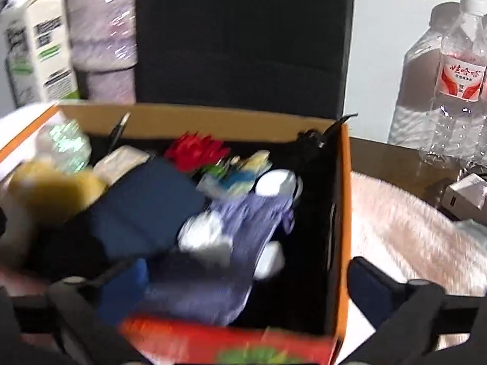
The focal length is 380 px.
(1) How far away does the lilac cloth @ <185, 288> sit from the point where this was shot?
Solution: It's 23.2 cm away.
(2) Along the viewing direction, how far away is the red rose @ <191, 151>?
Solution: Roughly 32.8 cm from the viewpoint.
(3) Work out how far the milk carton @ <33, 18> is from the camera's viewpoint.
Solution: About 41.9 cm from the camera.
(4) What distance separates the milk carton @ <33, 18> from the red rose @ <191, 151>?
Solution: approx 31.7 cm
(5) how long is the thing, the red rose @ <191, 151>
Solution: I make the red rose @ <191, 151> about 4.9 cm.
